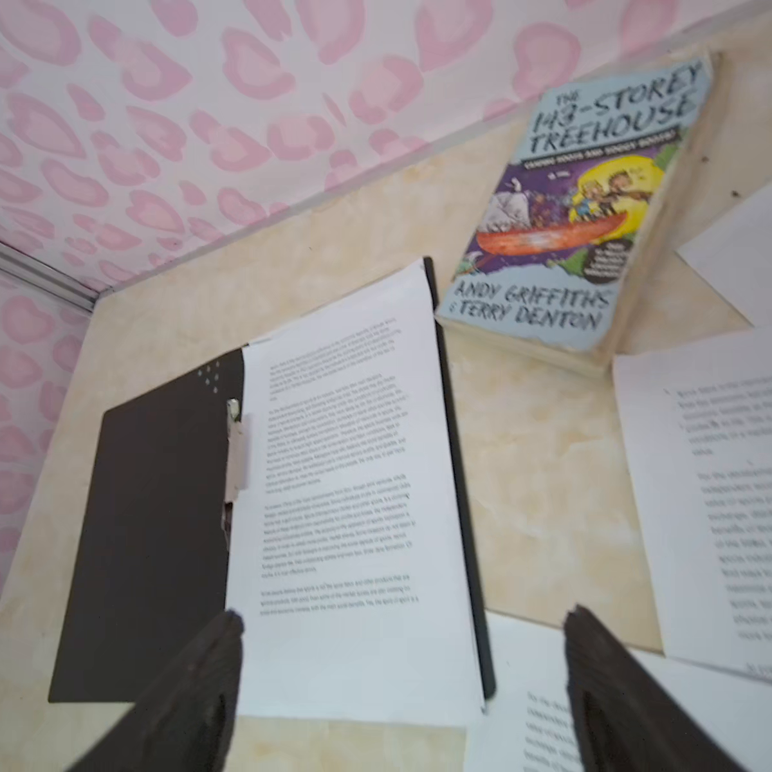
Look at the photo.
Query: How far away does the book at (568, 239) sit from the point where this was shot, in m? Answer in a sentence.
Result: Looking through the camera, the book at (568, 239) is about 0.29 m away.
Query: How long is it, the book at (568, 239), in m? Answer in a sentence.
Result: The span of the book at (568, 239) along its longest direction is 0.20 m.
